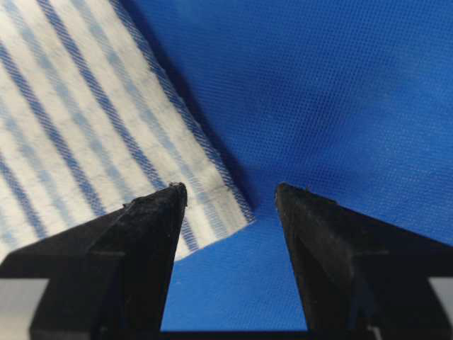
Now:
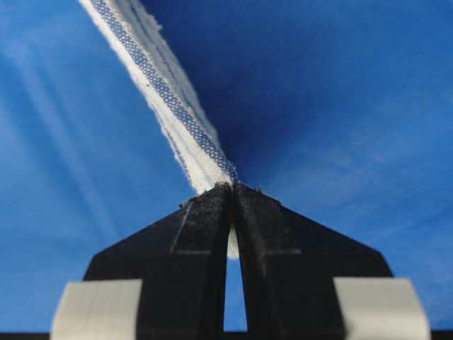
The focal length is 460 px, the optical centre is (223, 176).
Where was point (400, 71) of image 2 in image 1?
out of view
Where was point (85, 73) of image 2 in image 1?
out of view
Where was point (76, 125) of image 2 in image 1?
out of view
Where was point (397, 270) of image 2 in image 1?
out of view
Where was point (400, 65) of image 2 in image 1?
out of view
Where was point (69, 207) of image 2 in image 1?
out of view
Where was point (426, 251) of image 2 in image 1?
out of view
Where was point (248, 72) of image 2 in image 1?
out of view
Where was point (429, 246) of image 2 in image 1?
out of view
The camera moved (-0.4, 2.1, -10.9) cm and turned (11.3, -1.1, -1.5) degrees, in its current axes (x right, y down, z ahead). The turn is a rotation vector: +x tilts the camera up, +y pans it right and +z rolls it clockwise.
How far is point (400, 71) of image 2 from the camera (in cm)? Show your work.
Same point in image 1: out of view, so can't triangulate
Estimated depth ~ 28.7 cm
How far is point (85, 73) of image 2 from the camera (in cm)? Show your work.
Same point in image 1: out of view, so can't triangulate
Estimated depth ~ 30.8 cm
